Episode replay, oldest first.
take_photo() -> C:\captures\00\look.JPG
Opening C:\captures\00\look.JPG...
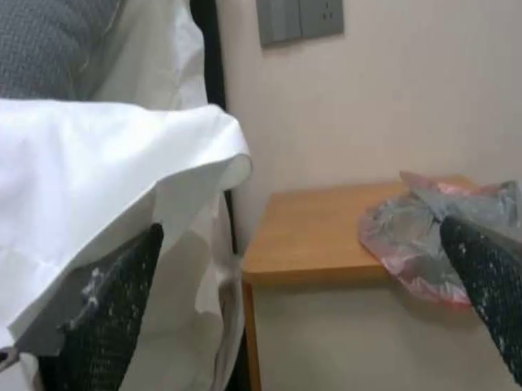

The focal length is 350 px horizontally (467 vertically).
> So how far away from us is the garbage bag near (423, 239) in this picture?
43.0 cm
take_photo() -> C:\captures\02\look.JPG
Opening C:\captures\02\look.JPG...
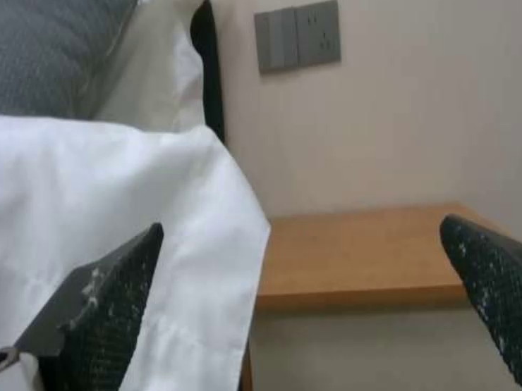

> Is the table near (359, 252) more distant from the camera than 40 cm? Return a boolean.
true
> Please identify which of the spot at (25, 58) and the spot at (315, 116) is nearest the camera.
the spot at (25, 58)
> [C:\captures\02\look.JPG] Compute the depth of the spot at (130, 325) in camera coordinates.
10.0 cm
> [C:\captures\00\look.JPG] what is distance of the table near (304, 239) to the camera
50.8 cm
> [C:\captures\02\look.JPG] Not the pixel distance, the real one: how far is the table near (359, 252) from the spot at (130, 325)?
45.0 cm
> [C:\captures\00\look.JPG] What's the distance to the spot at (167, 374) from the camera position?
26.5 cm
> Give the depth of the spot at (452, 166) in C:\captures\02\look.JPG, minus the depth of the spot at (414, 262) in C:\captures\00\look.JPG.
26.6 cm
